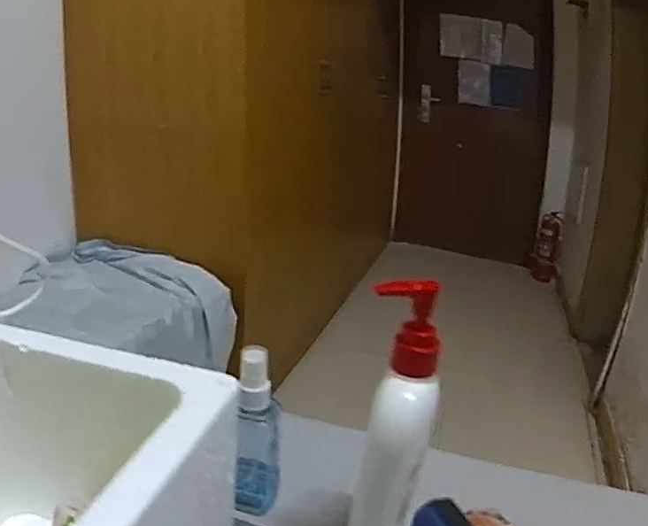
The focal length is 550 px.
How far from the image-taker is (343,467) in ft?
1.441

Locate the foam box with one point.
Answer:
[44,505]

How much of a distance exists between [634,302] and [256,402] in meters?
1.896

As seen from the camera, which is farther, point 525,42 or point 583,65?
point 525,42

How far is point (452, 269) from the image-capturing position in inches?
136.88

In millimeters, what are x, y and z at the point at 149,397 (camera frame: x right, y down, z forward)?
(-85, 66, 251)

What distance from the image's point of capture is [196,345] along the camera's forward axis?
1.352m

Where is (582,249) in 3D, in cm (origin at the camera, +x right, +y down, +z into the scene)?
(145.5, -12.2, 278.3)

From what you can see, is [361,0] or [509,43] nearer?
[361,0]

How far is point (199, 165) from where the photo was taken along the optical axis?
142.2 cm

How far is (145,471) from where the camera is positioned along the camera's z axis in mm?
183

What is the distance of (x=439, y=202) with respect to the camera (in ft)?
12.509

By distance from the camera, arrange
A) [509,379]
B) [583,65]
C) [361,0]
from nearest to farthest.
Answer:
[509,379]
[361,0]
[583,65]

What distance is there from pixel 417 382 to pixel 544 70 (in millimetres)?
3646

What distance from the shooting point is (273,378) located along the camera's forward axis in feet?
6.105

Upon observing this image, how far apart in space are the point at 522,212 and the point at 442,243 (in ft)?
2.110

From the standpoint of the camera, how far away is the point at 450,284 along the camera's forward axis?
3211 millimetres
